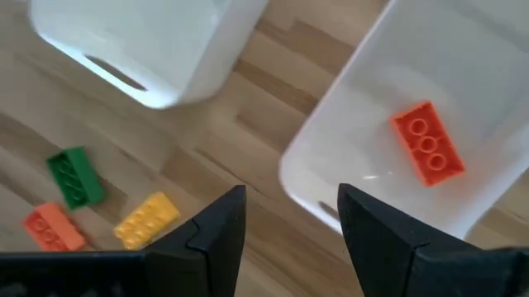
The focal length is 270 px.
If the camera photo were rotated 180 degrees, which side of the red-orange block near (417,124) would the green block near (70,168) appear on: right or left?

Right.

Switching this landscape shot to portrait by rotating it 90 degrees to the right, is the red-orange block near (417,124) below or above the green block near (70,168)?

Below.

